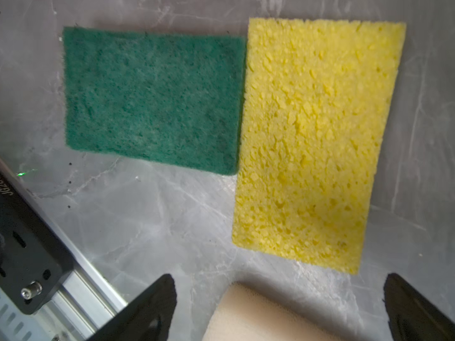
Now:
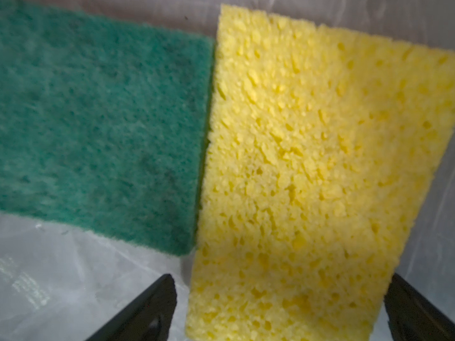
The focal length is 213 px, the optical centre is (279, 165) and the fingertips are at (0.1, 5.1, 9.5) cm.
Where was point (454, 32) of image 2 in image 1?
[399, 12]
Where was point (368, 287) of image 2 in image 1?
[356, 193]
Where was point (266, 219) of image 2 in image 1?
[281, 146]
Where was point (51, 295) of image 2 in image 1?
[141, 230]
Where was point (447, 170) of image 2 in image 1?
[412, 108]
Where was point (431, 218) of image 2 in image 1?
[406, 146]
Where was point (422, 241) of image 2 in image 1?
[402, 165]
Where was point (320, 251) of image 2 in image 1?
[319, 167]
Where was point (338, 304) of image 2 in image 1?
[337, 208]
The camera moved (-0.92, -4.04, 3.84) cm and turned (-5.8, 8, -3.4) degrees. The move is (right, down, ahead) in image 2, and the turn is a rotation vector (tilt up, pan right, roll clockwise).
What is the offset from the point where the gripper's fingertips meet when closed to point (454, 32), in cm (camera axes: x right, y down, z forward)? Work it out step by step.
Same point in image 1: (399, 12)
Lens distortion: small
Without the rotation = (399, 12) rotated by (5.8, -8, 3.4) degrees = (379, -4)
Shift in x = 379 - 454 = -75 px
Pixels from centre = 379 - 279 = 100 px
Depth = (focal length * move right - pixels from centre * move ahead) / shift = (213 * (-0.92) - 100 * 3.84) / (-75) = (-195.96 - 384) / (-75) = -579.96 / (-75) = 7.7 cm
Right of the camera ≈ 6.4 cm
Down from the camera ≈ -4.5 cm
Offset = (right, down, depth) - fingertips = (6.4, -4.5, 7.7) - (0.1, 5.1, 9.5) = (6.3, -9.6, -1.8) cm
Would the fingertips close on that exact spot? no
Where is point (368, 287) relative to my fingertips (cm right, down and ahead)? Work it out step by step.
Same point in image 1: (356, 193)
Lens distortion: small
Without the rotation = (356, 193) rotated by (5.8, -8, 3.4) degrees = (322, 174)
Shift in y = 174 - 287 = -113 px
Pixels from centre = 174 - 165 = 9 px
Depth = (focal length * move down - pixels from centre * move ahead) / shift = (213 * (-4.04) - 9 * 3.84) / (-113) = (-860.52 - 34.56) / (-113) = -895.08 / (-113) = 7.9 cm
Right of the camera ≈ 3.3 cm
Down from the camera ≈ 4.3 cm
Offset = (right, down, depth) - fingertips = (3.3, 4.3, 7.9) - (0.1, 5.1, 9.5) = (3.2, -0.8, -1.6) cm
Would the fingertips close on that exact spot? maybe
